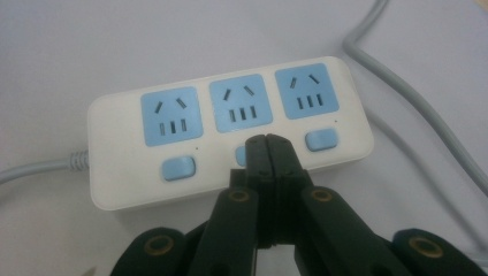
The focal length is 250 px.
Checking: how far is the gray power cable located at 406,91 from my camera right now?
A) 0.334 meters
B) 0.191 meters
B
